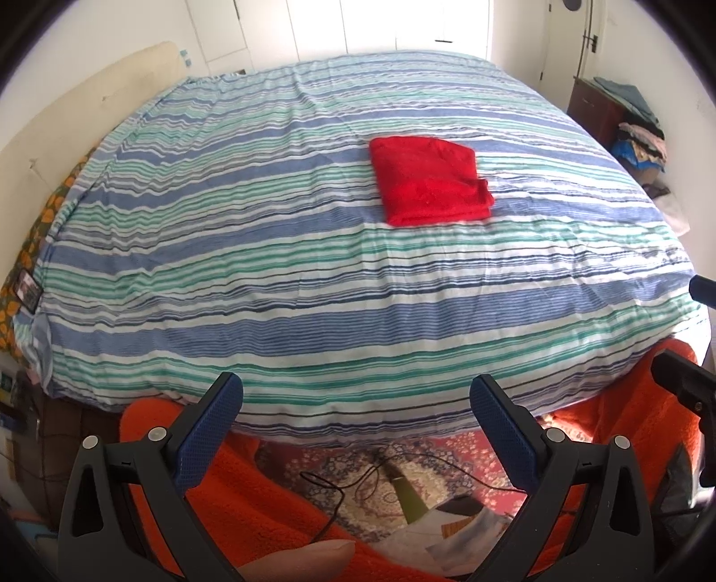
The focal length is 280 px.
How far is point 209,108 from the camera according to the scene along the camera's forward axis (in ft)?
2.738

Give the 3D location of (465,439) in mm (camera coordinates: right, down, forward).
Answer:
(283, 370, 597)

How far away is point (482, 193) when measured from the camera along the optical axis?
0.370 meters

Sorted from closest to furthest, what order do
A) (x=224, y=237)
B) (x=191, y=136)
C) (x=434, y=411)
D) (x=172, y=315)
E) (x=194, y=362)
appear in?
1. (x=434, y=411)
2. (x=194, y=362)
3. (x=172, y=315)
4. (x=224, y=237)
5. (x=191, y=136)

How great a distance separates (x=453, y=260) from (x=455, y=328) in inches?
3.97

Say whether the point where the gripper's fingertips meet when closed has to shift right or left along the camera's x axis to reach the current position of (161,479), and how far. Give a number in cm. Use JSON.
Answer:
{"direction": "left", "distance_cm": 5.1}

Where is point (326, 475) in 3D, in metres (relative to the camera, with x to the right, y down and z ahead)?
(-0.071, 0.454, 0.588)

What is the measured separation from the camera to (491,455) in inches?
22.14

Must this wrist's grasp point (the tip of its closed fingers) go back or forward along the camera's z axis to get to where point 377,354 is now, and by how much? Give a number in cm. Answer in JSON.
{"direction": "forward", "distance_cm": 16.2}

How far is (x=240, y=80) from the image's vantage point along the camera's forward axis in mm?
1054

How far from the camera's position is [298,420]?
267mm

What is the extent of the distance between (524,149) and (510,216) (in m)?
0.260

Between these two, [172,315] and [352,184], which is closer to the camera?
[172,315]

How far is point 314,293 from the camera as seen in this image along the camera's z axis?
35.0 centimetres

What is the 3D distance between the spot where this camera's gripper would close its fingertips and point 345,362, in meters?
0.168

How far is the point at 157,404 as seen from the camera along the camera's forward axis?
0.257 meters

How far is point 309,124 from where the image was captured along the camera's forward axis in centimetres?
62.2

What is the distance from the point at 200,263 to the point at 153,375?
206 mm

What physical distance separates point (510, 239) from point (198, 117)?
1106mm

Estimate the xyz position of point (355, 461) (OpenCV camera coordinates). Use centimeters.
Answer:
(0.2, 41.6, 60.3)

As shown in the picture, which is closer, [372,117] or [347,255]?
[347,255]

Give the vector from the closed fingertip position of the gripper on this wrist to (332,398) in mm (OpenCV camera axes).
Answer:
(-23, 73, 143)

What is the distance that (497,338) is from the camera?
10.95 inches

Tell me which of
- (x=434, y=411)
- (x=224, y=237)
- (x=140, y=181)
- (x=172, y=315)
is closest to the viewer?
(x=434, y=411)

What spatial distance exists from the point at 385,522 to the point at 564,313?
24.26 inches

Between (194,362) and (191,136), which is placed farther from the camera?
(191,136)

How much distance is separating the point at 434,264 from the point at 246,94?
1.139 meters
